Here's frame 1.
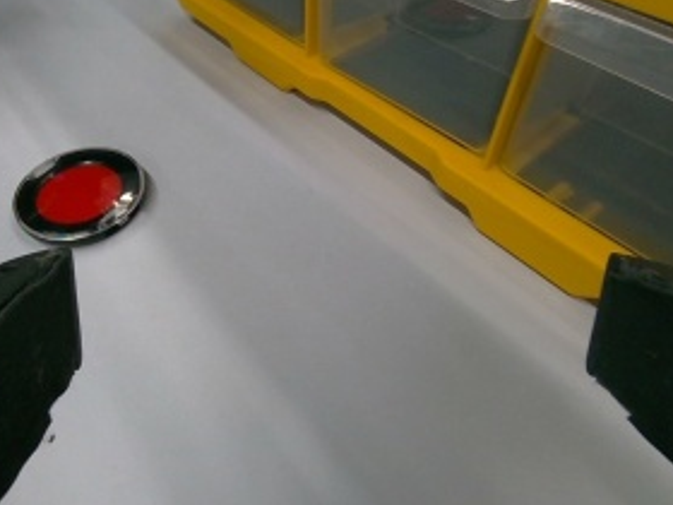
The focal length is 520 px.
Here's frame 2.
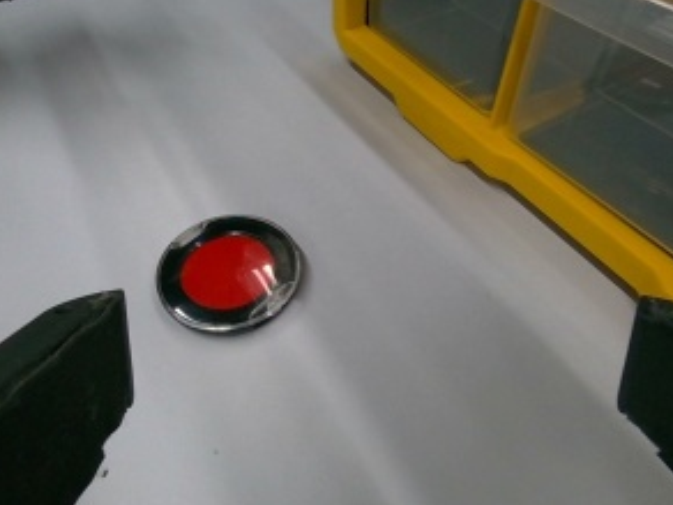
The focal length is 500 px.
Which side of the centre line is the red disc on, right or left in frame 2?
left
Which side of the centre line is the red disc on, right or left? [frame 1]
left
